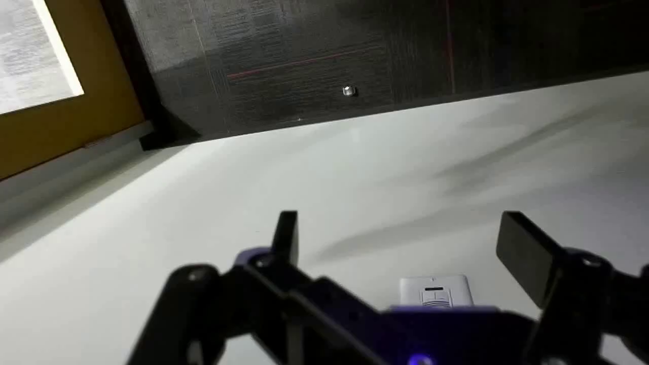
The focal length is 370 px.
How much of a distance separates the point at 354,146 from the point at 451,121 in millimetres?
282

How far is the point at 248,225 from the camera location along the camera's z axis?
0.670 meters

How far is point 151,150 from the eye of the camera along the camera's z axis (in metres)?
1.492

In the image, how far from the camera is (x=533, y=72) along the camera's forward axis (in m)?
1.159

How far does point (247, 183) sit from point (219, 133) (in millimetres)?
685

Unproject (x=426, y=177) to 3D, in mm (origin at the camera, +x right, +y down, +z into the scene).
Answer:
(190, -13, 712)

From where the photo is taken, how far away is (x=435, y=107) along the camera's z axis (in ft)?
4.020

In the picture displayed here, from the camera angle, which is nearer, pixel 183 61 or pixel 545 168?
pixel 545 168

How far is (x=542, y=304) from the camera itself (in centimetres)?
13.0

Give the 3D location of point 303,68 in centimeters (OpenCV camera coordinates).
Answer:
(-8.2, -40.4, 130.0)

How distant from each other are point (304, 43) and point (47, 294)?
39.56 inches

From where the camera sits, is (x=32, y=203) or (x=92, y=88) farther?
(x=92, y=88)

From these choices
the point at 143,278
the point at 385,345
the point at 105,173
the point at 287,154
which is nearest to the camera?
the point at 385,345

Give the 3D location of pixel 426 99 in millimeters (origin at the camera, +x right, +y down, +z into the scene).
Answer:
(334, -287, 1256)

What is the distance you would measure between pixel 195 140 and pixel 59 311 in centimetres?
107.4

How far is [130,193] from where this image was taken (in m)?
1.009

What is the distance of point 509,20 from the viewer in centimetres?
111.3

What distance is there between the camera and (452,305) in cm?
39.8

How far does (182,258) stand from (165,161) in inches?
30.24

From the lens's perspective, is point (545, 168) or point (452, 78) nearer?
point (545, 168)

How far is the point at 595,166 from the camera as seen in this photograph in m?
0.625

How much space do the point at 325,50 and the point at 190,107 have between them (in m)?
0.595

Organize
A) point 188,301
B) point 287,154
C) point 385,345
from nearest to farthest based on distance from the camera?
point 385,345, point 188,301, point 287,154
